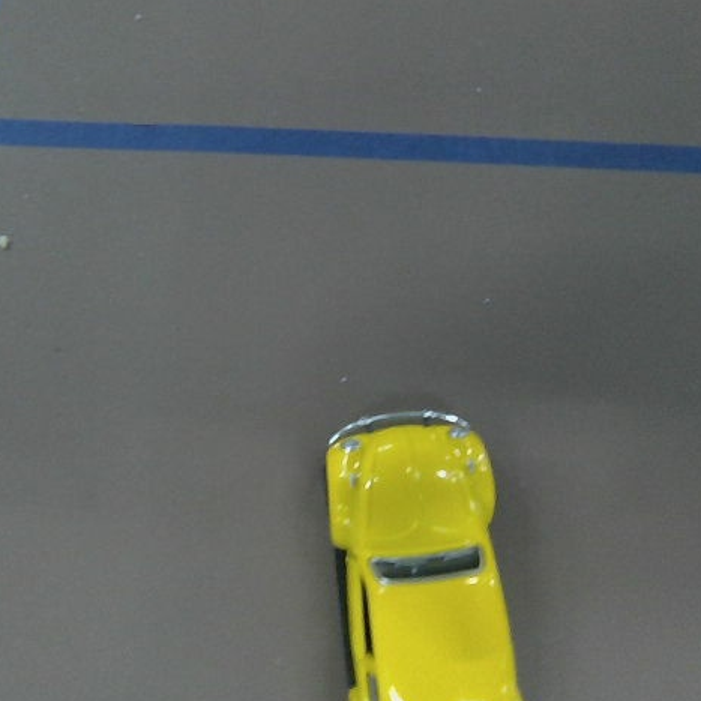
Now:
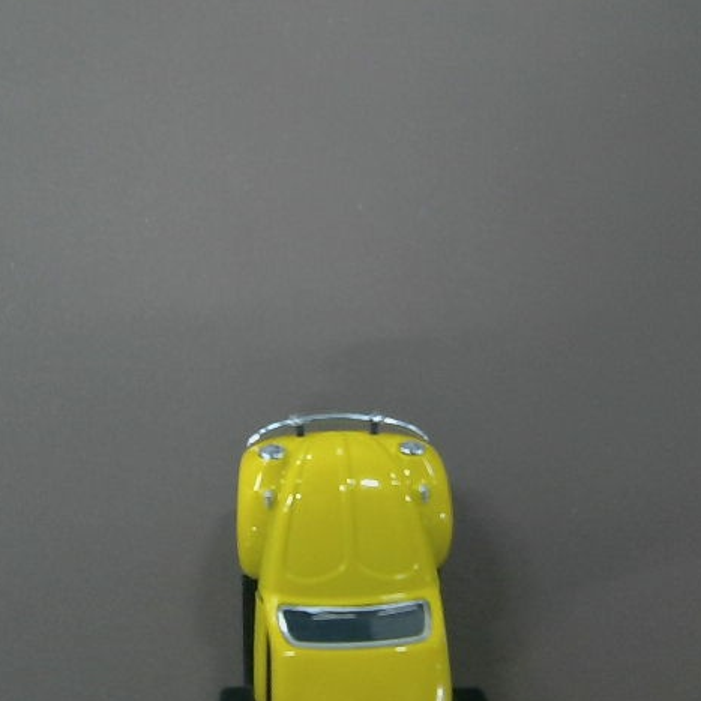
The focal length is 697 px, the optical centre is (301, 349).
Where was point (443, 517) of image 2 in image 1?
moved
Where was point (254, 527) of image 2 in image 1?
moved
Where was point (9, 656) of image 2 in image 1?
[261, 7]
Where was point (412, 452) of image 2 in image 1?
moved
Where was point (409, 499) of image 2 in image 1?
moved
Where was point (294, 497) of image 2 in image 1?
moved
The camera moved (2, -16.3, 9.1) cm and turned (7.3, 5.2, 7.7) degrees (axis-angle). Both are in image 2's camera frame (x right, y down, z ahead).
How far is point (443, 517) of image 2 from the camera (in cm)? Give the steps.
In image 1: it moved, so can't triangulate
Depth by eye ~ 14.3 cm
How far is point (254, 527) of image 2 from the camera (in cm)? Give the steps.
In image 1: it moved, so can't triangulate
Depth by eye ~ 14.2 cm
